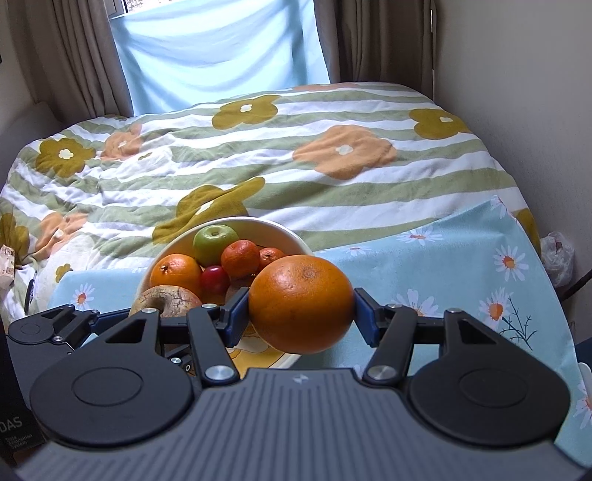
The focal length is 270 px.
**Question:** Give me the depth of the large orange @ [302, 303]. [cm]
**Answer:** Approx. 11.2 cm

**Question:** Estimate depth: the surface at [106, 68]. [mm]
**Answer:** Approx. 1029 mm

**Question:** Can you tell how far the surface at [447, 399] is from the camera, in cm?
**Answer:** Approx. 4.3 cm

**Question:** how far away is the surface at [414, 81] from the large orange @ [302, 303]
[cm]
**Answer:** Approx. 143.9 cm

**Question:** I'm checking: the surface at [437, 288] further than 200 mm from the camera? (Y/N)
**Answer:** Y

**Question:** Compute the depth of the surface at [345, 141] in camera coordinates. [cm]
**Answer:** Approx. 78.0 cm

